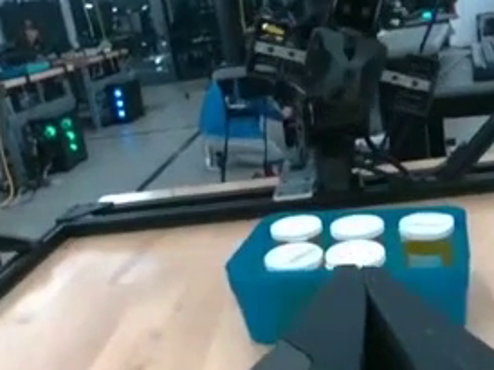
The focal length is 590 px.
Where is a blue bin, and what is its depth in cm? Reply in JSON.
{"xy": [274, 295], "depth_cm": 43.5}
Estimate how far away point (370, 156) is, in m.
0.783
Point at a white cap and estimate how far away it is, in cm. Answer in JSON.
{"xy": [363, 249], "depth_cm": 44.2}
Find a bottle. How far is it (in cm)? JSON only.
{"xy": [426, 226], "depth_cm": 47.1}
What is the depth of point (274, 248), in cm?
46.5
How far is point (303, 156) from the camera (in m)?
0.855
